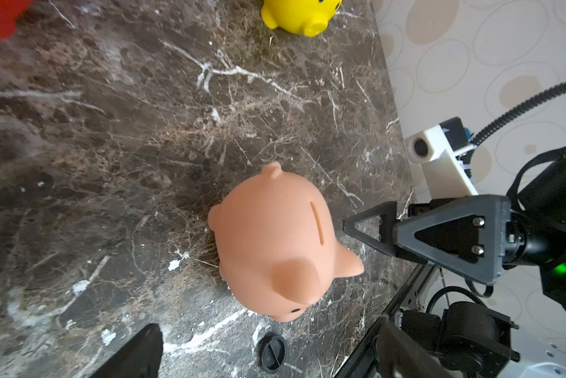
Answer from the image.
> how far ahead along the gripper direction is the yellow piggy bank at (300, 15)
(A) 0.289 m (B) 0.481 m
A
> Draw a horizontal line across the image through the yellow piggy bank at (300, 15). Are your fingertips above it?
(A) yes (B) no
B
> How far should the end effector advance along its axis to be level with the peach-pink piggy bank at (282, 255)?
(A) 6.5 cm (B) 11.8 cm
A
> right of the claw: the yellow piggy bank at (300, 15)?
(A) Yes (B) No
A
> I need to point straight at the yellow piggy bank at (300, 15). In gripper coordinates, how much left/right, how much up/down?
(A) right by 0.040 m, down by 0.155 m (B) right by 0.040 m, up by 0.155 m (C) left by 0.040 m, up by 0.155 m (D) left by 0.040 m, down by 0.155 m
B
